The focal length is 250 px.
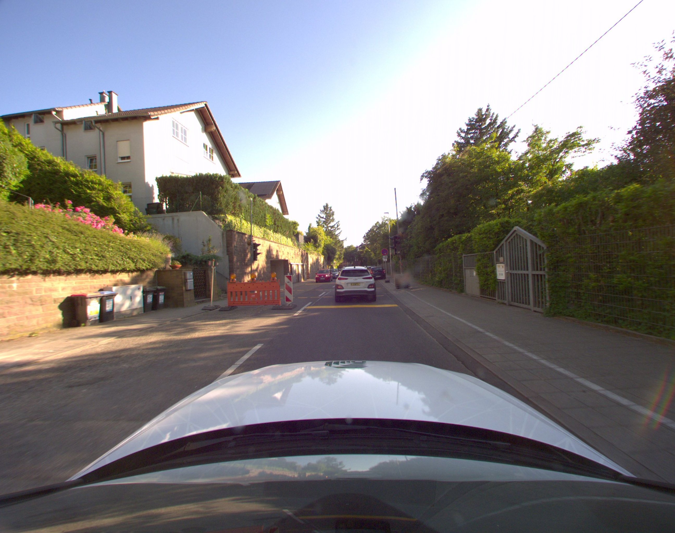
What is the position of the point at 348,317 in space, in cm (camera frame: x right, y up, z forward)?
(19, -158, 765)

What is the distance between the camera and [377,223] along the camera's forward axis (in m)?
57.5

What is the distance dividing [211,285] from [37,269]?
6.55 meters

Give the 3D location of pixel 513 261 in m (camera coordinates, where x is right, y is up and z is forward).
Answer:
(5.18, 0.10, 7.63)

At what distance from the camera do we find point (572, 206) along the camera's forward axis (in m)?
5.62

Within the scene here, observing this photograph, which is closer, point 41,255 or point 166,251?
point 41,255

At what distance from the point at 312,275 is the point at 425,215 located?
74.3 ft

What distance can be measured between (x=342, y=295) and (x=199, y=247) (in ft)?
32.5

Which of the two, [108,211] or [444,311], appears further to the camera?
[108,211]

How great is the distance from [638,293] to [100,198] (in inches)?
786

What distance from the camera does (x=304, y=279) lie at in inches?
1257

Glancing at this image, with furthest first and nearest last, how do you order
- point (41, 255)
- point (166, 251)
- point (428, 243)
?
1. point (428, 243)
2. point (166, 251)
3. point (41, 255)

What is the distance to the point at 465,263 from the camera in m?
10.7

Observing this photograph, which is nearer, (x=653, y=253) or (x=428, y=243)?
(x=653, y=253)

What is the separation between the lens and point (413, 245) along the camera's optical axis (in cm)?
2225

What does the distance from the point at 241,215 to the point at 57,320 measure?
40.7ft

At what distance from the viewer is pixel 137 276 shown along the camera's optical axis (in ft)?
31.6

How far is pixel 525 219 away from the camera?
808 centimetres

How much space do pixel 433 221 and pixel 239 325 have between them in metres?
13.0

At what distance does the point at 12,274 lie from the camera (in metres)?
6.11

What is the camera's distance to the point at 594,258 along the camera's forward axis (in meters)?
5.53

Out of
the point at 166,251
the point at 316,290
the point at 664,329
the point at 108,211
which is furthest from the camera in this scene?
the point at 316,290

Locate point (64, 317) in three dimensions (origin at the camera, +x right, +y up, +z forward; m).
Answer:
(-7.84, -1.46, 7.14)
